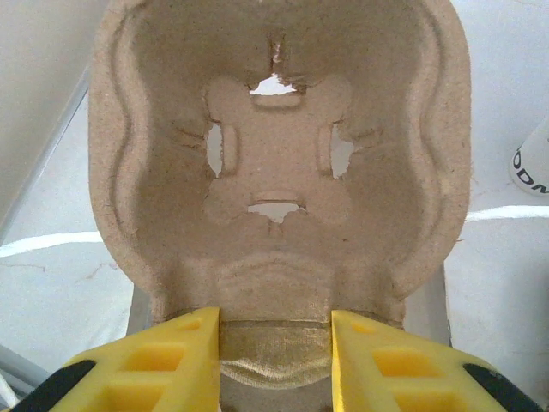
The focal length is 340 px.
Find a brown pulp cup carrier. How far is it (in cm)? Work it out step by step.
Pixel: (413, 124)
Opposite edges: (91, 194), (467, 194)
Span in the image = 467 - 91 = 376 px
Actual span ~ 9.5 cm
Depth = focal length * actual span / span in the image = 340 * 9.5 / 376 = 8.6 cm
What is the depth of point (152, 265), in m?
0.089
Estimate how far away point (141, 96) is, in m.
0.087
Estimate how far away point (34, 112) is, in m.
0.517
